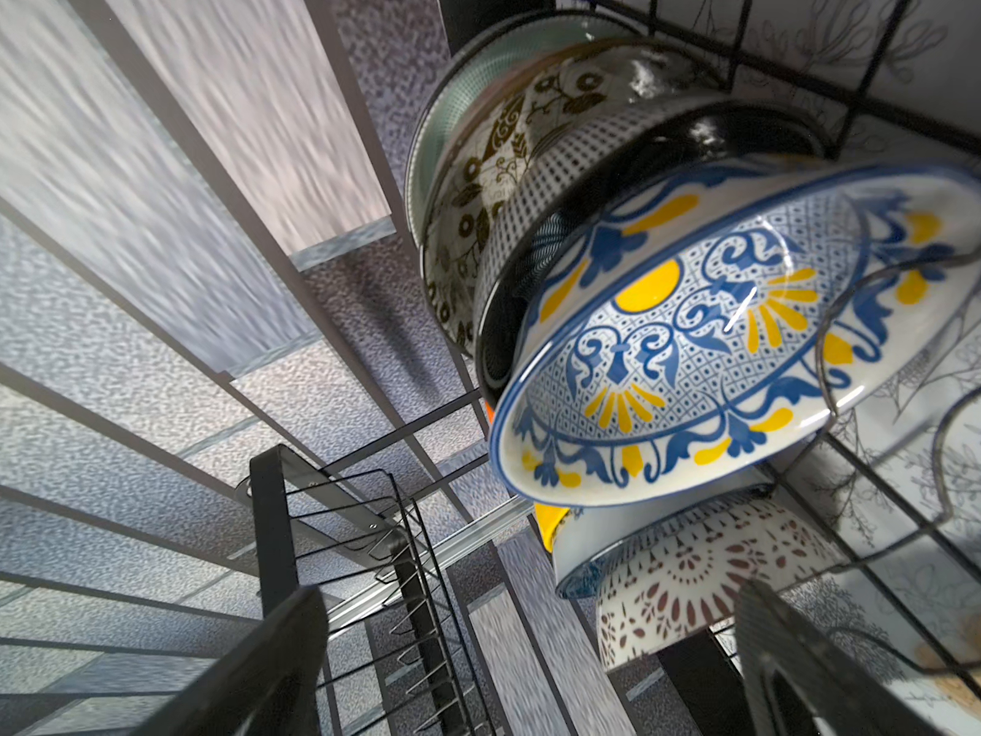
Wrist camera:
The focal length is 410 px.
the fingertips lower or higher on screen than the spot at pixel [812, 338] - Lower
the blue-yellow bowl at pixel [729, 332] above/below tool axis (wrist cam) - Up by 3.5 centimeters
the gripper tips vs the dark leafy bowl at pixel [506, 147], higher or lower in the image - Lower
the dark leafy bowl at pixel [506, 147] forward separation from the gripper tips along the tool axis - 5.6 centimeters
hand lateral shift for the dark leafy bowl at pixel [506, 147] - Left by 0.7 centimeters
